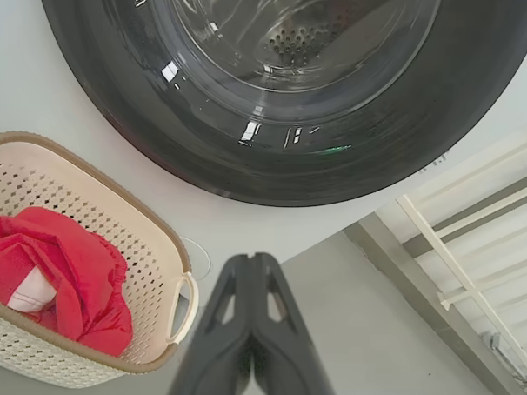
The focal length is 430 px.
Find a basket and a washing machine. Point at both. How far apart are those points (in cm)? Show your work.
Basket: at (17, 172), depth ≈ 54.1 cm
Washing machine: at (273, 46), depth ≈ 51.2 cm
Offset across the image ≈ 36.0 cm
Depth offset = 54.1 − 51.2 = 2.9 cm
Total distance = √(offset across the image² + depth offset²) = √(36.0² + 2.9²) = 36.1 cm
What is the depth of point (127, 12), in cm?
44.7
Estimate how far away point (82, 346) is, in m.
0.43
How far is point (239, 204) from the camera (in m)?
0.61
